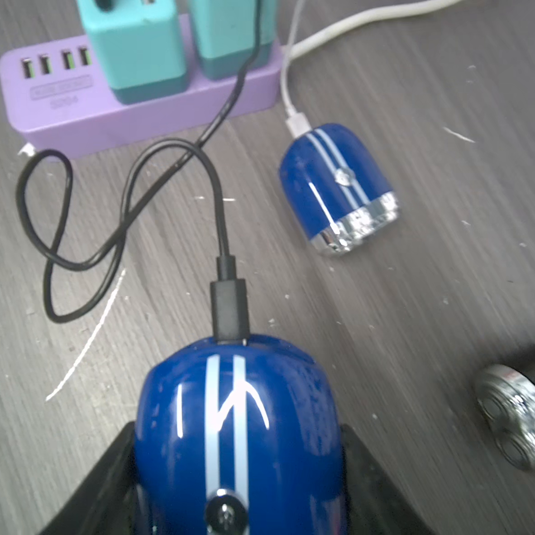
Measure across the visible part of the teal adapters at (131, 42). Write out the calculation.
True span ≈ 3.9 cm
Opposite edges: (93, 50), (180, 32)
Span in the image = √((180 - 93)² + (50 - 32)²) = 89 px
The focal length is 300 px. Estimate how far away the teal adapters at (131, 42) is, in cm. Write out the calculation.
Distance from the camera = focal length × true span / span in the image = 300 × 3.9 / 89 = 13.1 cm
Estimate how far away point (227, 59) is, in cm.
16.7
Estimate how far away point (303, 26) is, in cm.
22.3
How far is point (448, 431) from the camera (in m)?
0.182
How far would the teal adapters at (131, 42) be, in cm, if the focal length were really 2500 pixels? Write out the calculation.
Distance from the camera = focal length × true span / span in the image = 2500 × 3.9 / 89 = 109.6 cm
